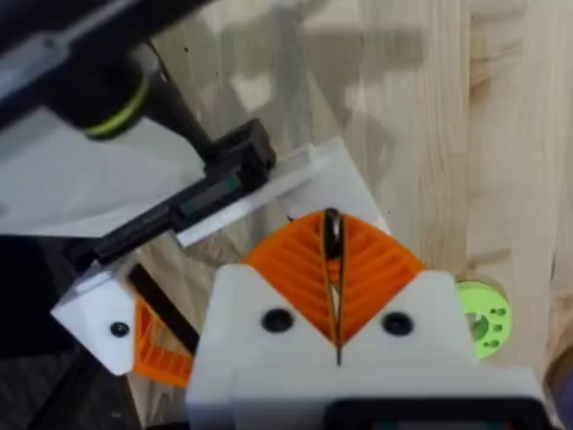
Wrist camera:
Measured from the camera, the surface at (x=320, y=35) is 0.352 m away.
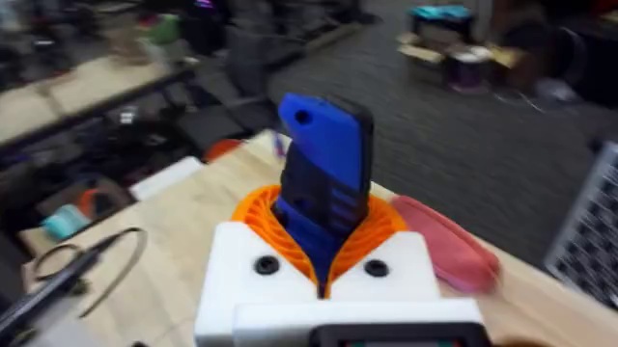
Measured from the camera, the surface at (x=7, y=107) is 2.057 m away.
